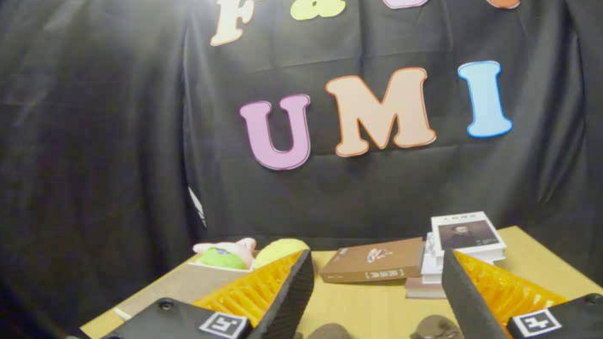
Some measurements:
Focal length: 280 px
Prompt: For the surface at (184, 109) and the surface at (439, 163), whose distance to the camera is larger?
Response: The surface at (184, 109), by depth.

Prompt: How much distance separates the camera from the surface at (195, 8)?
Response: The camera is 129.0 cm from the surface at (195, 8).

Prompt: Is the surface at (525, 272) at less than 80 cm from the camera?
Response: Yes.

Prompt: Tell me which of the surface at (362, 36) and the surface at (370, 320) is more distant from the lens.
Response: Farther: the surface at (362, 36)

